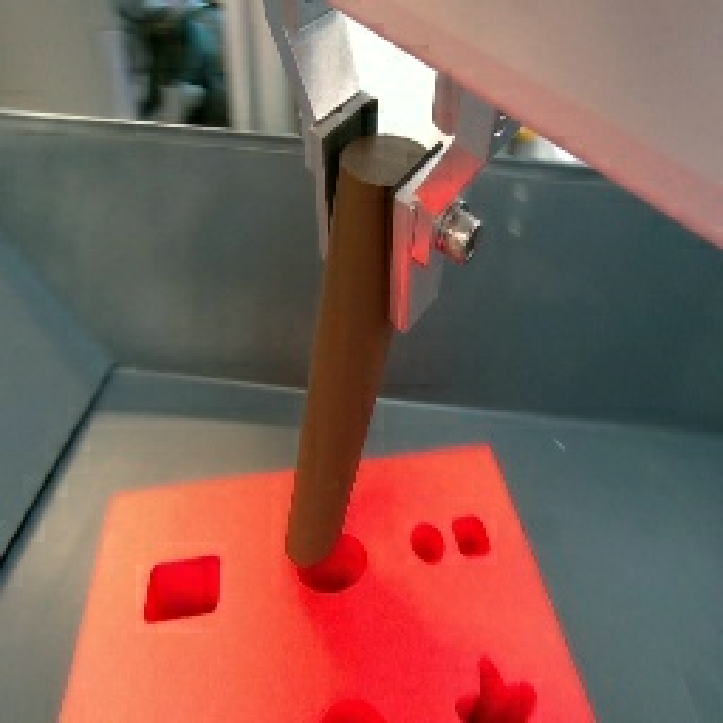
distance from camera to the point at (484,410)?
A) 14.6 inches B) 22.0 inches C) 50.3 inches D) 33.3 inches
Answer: A
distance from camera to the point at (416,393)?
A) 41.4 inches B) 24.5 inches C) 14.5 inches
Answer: C
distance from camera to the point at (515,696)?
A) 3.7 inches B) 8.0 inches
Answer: B
